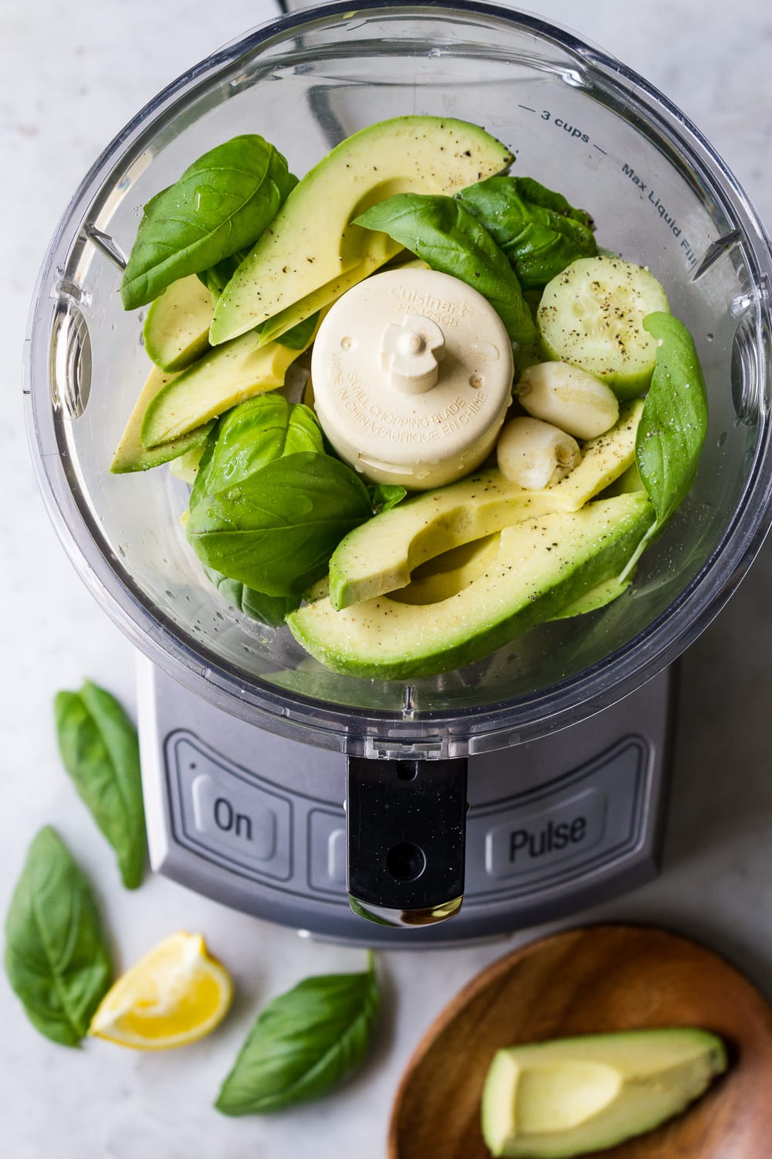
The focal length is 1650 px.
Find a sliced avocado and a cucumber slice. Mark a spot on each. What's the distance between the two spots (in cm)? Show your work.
Sliced avocado: pixel (482, 603), depth ~ 45.6 cm
Cucumber slice: pixel (603, 321), depth ~ 48.7 cm
Gap in the image plane ~ 9.1 cm
Depth gap = 48.7 - 45.6 = 3.1 cm
Total distance = sqrt(gap in the image plane**2 + depth gap**2) = sqrt(9.1**2 + 3.1**2) = 9.6 cm
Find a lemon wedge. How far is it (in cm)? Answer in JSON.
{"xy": [166, 997], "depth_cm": 61.1}
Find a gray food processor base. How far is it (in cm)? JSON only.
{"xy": [296, 815], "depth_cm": 57.7}
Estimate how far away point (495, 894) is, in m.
0.58
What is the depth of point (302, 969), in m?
0.62
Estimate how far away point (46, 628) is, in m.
0.63
